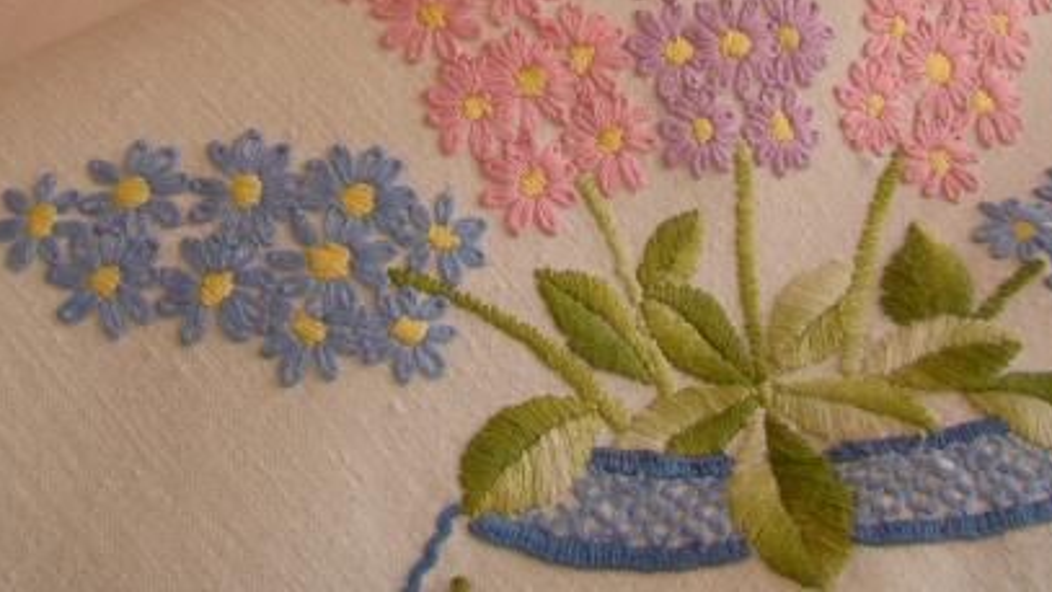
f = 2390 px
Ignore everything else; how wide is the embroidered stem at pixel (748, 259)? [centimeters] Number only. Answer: 0.2
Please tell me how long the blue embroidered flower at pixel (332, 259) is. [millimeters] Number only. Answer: 15
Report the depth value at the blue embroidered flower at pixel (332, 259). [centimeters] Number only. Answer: 28.7
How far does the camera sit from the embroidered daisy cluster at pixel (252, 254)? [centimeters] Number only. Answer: 28.7
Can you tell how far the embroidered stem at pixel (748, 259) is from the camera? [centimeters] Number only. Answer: 29.9
